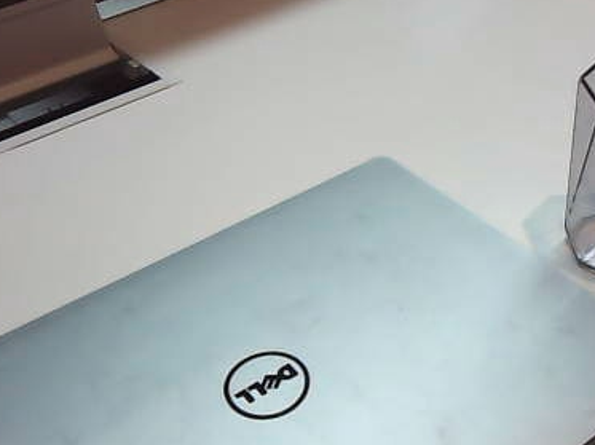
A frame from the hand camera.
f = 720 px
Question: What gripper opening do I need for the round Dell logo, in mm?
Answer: approximately 39 millimetres

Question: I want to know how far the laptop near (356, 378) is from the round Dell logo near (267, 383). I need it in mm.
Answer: approximately 42 millimetres

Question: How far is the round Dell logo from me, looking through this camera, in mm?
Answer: approximately 338 millimetres

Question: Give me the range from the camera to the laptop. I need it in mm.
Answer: approximately 337 millimetres

